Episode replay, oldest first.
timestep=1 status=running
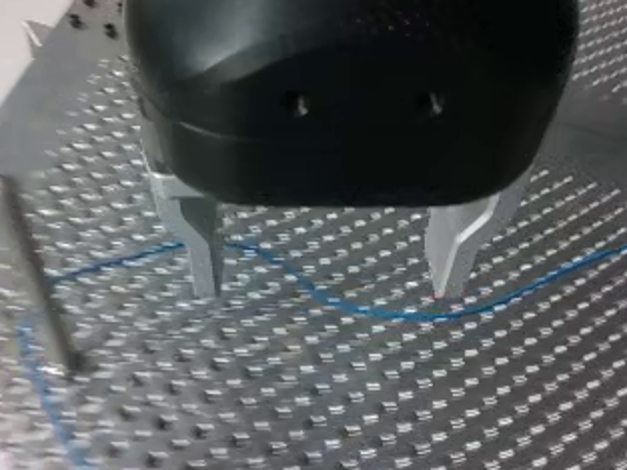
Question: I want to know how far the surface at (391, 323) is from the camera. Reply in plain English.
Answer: Seen from the camera, the surface at (391, 323) lies at a depth of 38.8 centimetres.

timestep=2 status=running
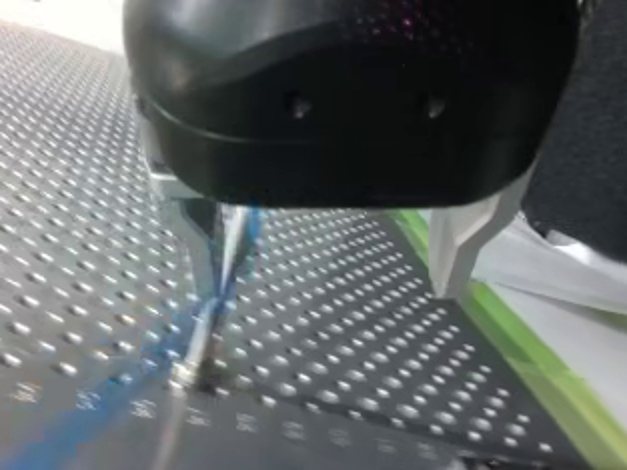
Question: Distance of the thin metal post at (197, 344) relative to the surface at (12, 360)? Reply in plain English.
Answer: Taking depth into account, the surface at (12, 360) and the thin metal post at (197, 344) are 6.7 centimetres apart.

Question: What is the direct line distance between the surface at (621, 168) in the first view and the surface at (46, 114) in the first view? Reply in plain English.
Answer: The Euclidean distance from the surface at (621, 168) in the first view to the surface at (46, 114) in the first view measures 45.5 centimetres.

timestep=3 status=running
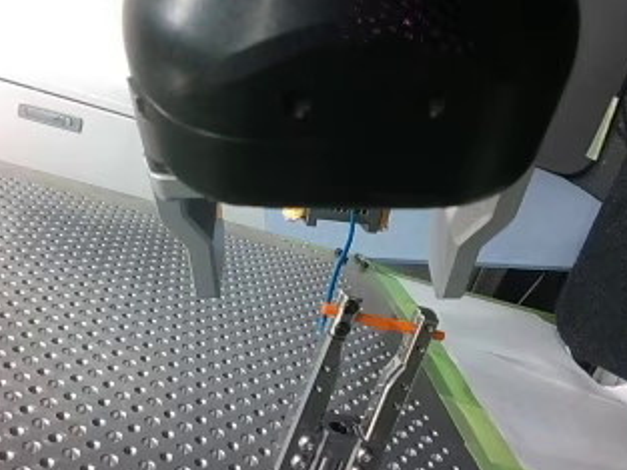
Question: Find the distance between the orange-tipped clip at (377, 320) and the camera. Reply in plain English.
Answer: The z-distance from the camera to the orange-tipped clip at (377, 320) is 17.7 centimetres.

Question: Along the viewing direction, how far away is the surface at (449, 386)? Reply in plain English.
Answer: The surface at (449, 386) appears at a camera distance of 54.9 centimetres.

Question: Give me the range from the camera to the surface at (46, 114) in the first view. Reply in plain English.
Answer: The image puts the surface at (46, 114) in the first view at a depth of 42.6 centimetres.

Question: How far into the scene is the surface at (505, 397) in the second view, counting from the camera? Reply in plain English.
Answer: In camera coordinates, the surface at (505, 397) in the second view has a depth of 32.7 centimetres.

